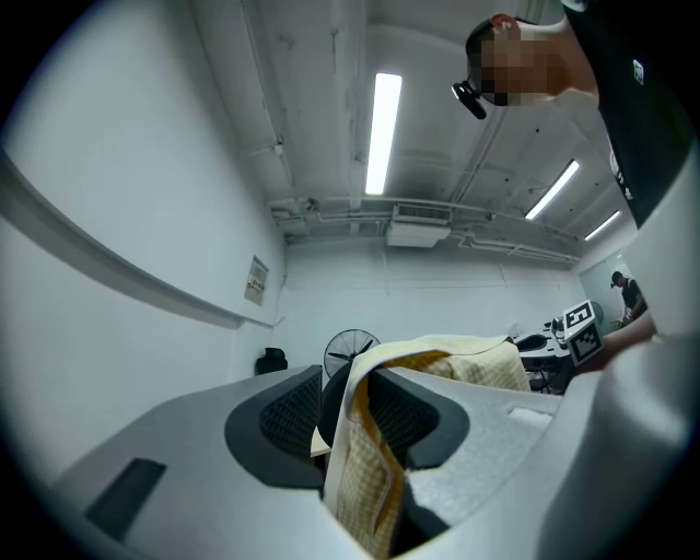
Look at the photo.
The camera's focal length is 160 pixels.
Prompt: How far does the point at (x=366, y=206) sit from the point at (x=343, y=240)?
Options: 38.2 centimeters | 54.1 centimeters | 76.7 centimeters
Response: 76.7 centimeters

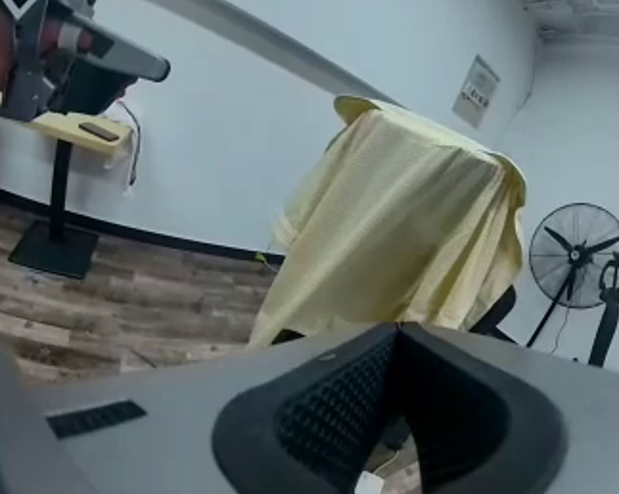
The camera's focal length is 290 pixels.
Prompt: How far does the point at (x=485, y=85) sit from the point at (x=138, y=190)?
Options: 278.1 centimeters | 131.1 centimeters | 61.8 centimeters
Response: 278.1 centimeters

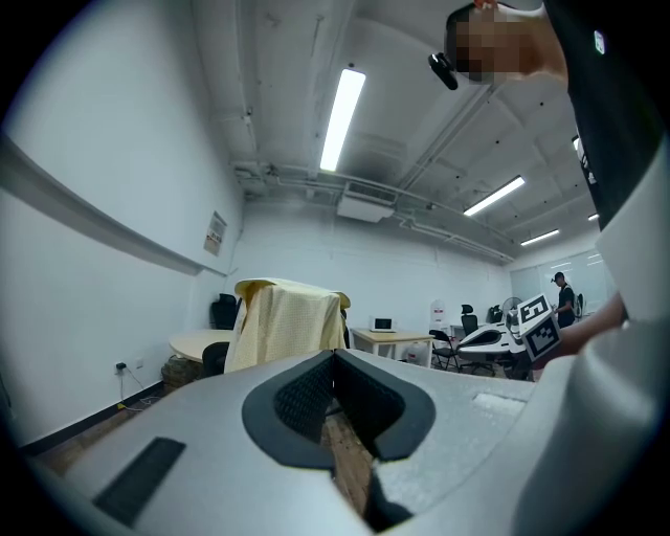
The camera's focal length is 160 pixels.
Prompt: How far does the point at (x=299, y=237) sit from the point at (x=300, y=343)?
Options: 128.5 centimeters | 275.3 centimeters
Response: 275.3 centimeters

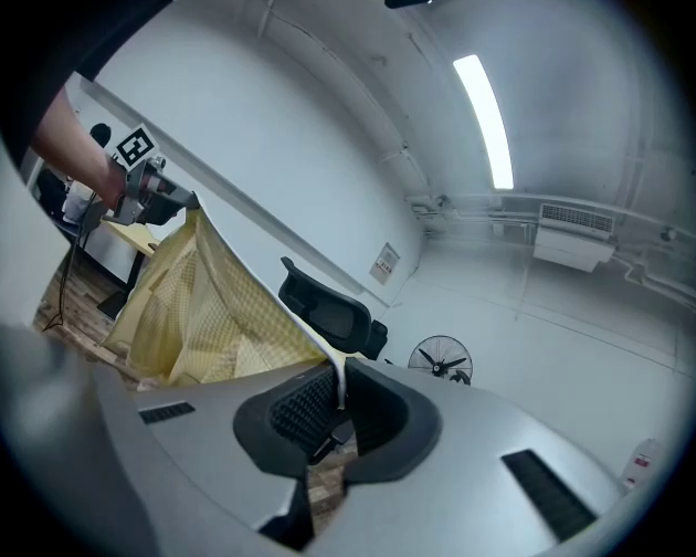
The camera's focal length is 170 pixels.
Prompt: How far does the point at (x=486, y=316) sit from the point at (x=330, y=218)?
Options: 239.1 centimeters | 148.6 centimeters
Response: 239.1 centimeters

